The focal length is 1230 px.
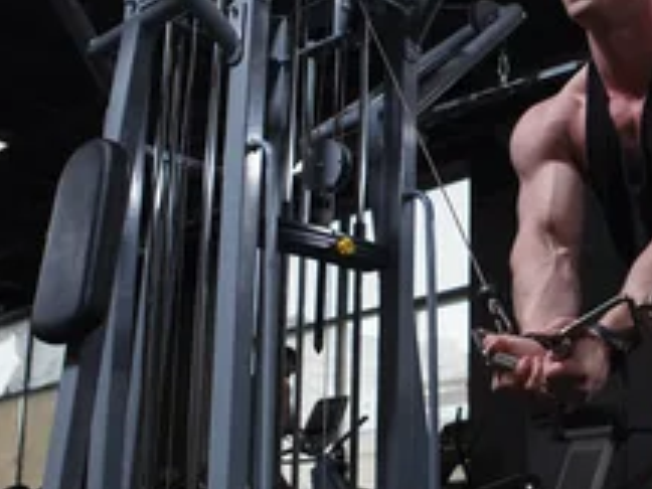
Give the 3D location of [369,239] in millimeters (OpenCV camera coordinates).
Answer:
(111, -10, 3047)

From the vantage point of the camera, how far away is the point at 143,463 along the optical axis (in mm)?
3025

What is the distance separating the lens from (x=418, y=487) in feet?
9.51

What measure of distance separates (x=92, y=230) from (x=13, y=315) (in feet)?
38.0

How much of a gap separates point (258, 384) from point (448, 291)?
5.54 metres

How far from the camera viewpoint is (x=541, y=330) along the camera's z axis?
1.40 m

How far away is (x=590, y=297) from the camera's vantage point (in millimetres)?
7118

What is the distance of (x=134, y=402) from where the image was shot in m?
2.90

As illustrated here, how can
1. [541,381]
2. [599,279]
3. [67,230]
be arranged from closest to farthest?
[541,381] → [67,230] → [599,279]

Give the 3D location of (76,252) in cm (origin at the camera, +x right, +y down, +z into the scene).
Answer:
(-47, 2, 241)

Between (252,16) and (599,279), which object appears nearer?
(252,16)

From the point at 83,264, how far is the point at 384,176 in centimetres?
96

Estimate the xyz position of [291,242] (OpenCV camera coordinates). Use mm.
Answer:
(-74, -2, 2780)

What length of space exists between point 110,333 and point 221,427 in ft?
1.31

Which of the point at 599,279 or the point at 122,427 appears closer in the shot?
the point at 122,427

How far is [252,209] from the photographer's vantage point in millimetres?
2643

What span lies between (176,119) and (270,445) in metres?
0.94

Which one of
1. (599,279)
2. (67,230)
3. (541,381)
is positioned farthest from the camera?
(599,279)

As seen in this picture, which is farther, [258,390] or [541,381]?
[258,390]

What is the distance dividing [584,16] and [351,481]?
170 centimetres

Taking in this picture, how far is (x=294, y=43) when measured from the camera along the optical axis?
304cm

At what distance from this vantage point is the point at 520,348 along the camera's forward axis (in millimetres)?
1250

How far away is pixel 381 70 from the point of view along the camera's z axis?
134 inches
